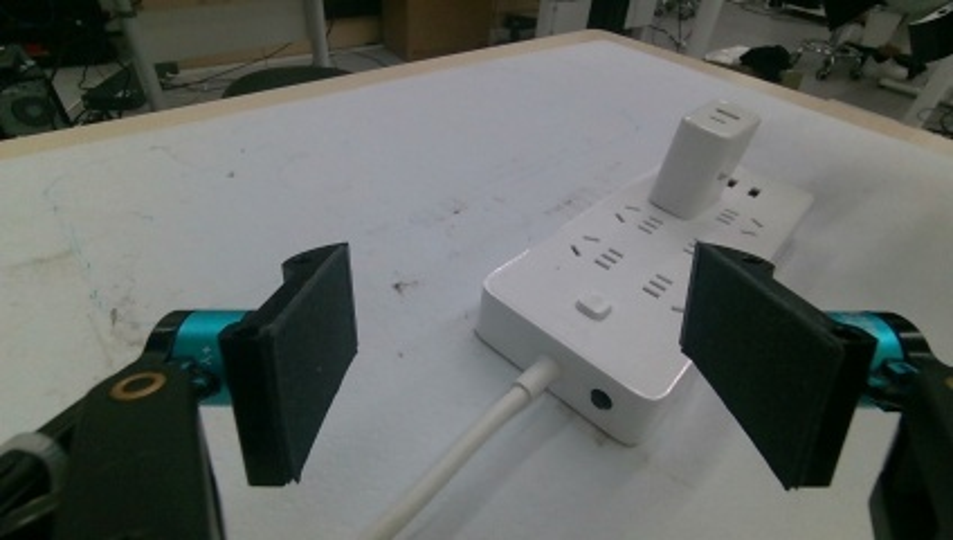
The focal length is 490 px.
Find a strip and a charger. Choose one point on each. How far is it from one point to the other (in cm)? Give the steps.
Strip: at (630, 295), depth ≈ 21.0 cm
Charger: at (702, 158), depth ≈ 24.3 cm
Gap across the image ≈ 8.1 cm
Depth gap = 24.3 - 21.0 = 3.3 cm
Straight-line distance = √(gap across the image² + depth gap²) = √(8.1² + 3.3²) = 8.7 cm
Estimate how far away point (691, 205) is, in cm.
25.9
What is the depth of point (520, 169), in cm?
35.0
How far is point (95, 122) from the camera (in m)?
1.616
